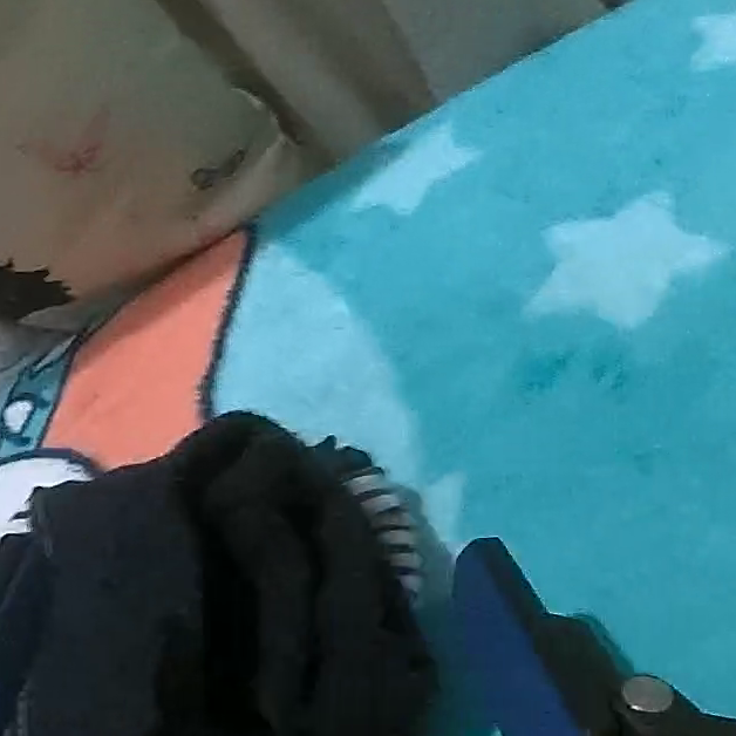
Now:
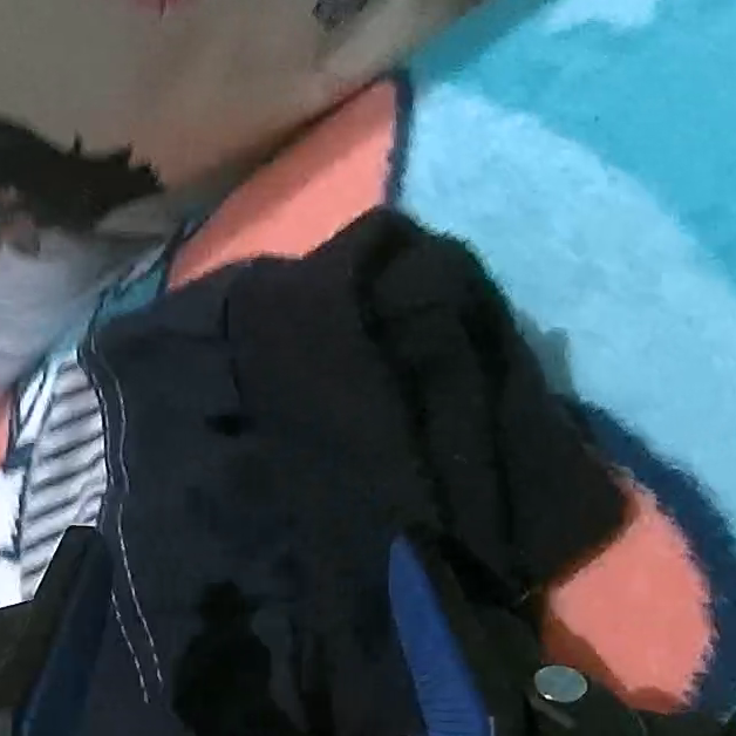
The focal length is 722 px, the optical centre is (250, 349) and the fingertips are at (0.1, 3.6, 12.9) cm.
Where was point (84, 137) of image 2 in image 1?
[16, 259]
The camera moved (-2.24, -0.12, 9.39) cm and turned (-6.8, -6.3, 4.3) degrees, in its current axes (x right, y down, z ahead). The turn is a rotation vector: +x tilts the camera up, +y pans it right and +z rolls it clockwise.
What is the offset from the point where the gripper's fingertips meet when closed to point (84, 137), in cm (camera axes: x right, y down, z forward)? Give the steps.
Match in image 1: (16, 259)
Lens distortion: too large to triangulate
Estimated depth ≈ 25.7 cm
Right of the camera ≈ -6.2 cm
Down from the camera ≈ -7.9 cm
Offset = (right, down, depth) - fingertips = (-6.2, -7.9, 25.7) - (0.1, 3.6, 12.9) = (-6.3, -11.5, 12.8) cm
Between the fingers? no
